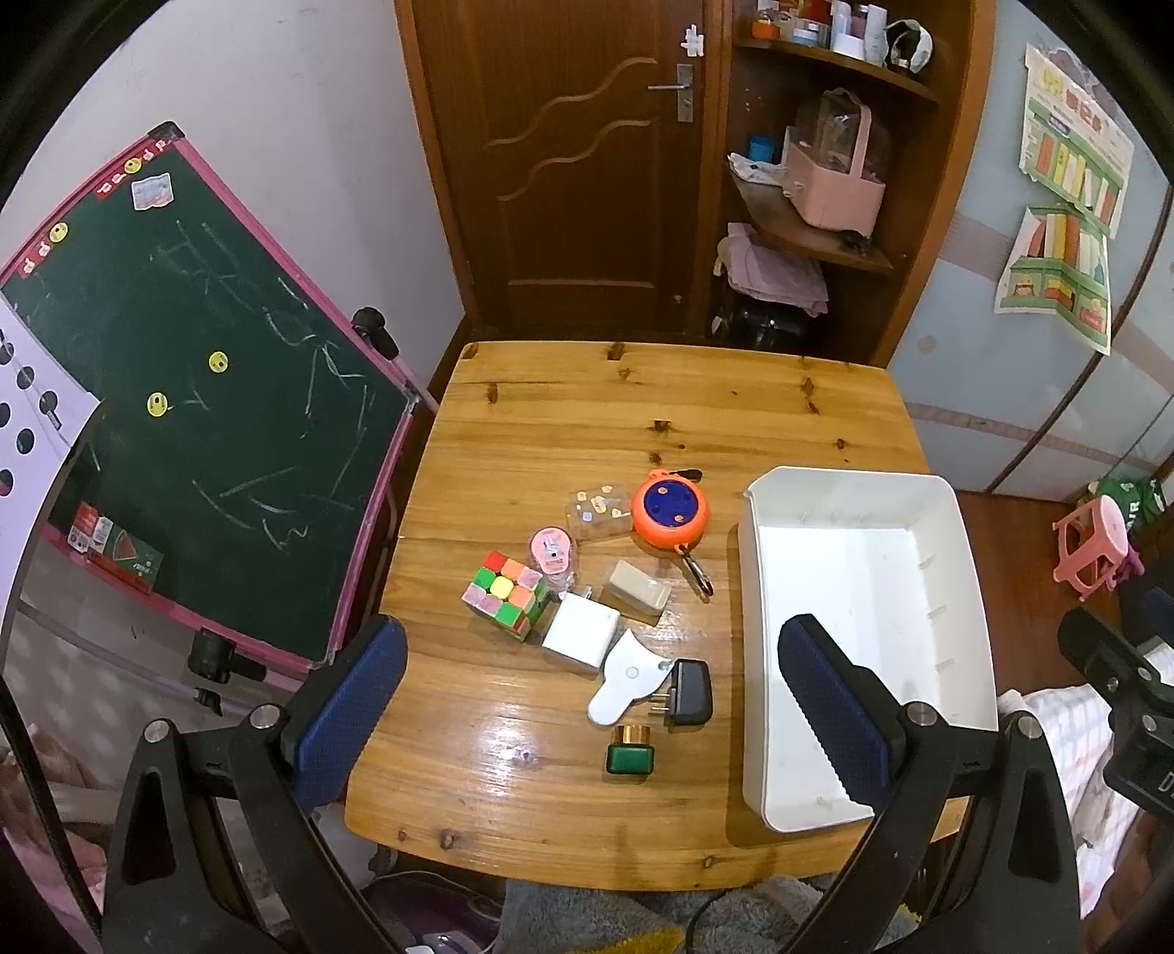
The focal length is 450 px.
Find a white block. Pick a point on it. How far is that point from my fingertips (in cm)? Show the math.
Where the fingertips would meet: pixel (587, 608), depth ≈ 13.1 cm
White block: pixel (582, 632), depth ≈ 37.0 cm
Forward = object depth - fingertip depth = 37.0 - 13.1 = 23.9 cm
Right of the fingertips ≈ -0.5 cm
Down from the fingertips ≈ 8.5 cm
Straight-line distance = sqrt(forward^2 + right^2 + down^2) = sqrt(23.9^2 + (-0.5)^2 + 8.5^2) = 25.4 cm
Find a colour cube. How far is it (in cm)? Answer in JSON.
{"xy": [505, 593], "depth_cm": 36.9}
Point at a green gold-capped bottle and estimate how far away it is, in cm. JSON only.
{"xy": [629, 751], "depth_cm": 30.8}
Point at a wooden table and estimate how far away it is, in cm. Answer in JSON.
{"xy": [558, 412], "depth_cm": 54.3}
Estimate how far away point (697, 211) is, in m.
1.17
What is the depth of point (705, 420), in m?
0.53
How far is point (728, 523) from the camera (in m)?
0.45
